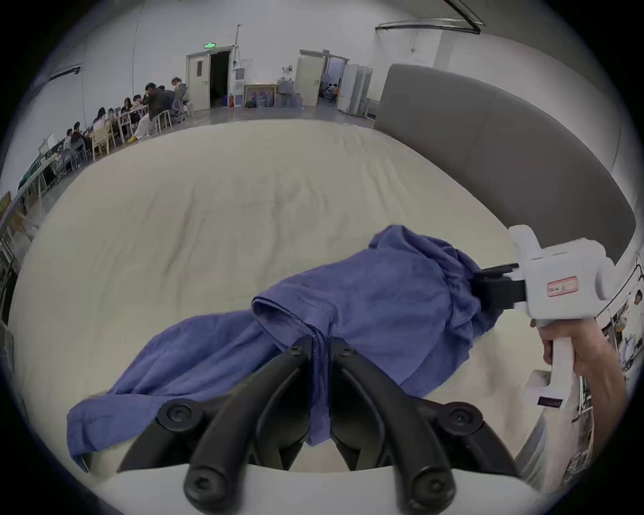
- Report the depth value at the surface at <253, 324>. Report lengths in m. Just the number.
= 0.168
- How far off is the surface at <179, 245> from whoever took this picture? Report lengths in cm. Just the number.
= 23.6
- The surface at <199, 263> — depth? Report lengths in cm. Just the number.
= 22.4
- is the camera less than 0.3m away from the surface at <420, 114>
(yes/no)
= No
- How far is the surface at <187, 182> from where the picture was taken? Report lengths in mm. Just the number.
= 346
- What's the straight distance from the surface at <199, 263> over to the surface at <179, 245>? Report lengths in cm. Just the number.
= 5.8
